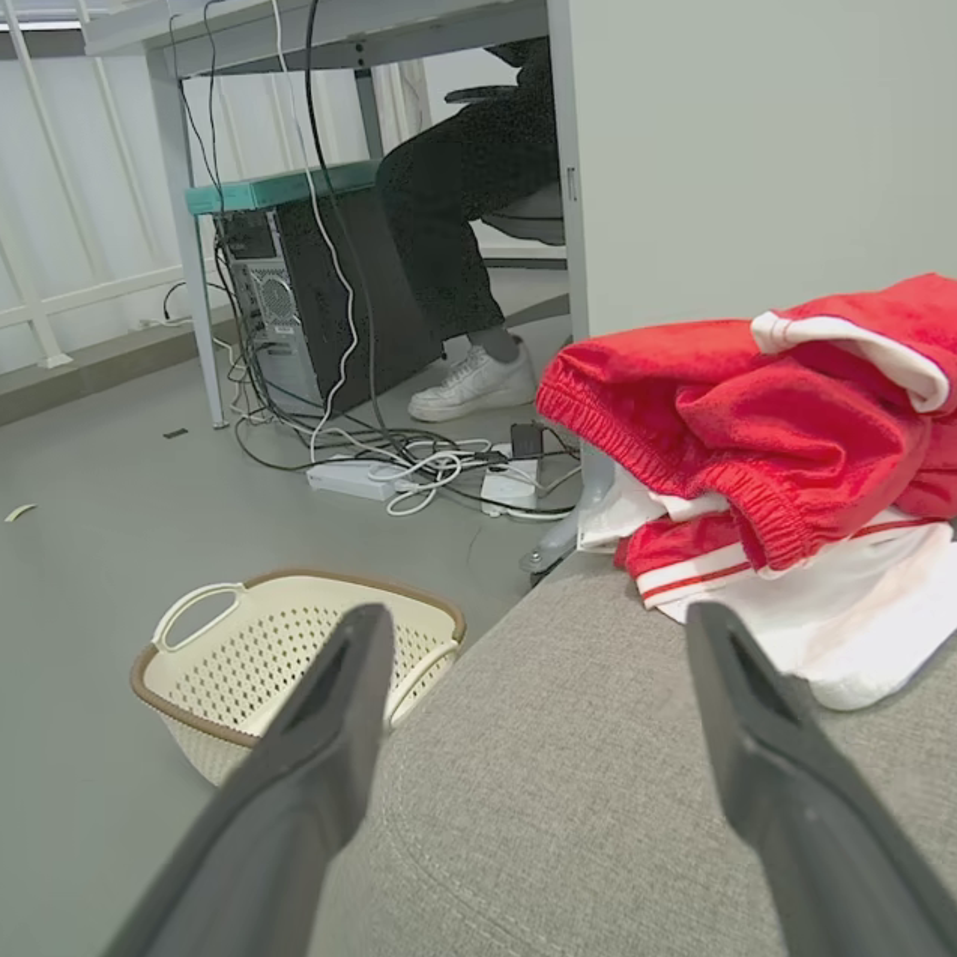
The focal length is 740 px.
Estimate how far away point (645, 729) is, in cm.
28.1
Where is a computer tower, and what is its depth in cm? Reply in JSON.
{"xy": [302, 301], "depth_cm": 149.4}
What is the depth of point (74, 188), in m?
1.904
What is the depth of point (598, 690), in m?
0.304
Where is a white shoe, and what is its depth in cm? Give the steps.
Pixel: (475, 380)
Edges: (415, 394), (532, 368)
Size in the image = sqrt((532 - 415)^2 + (394 - 368)^2) = 120 px
True size ≈ 26.2 cm
Depth = focal length * true size / size in the image = 740 * 26.2 / 120 = 161.6 cm
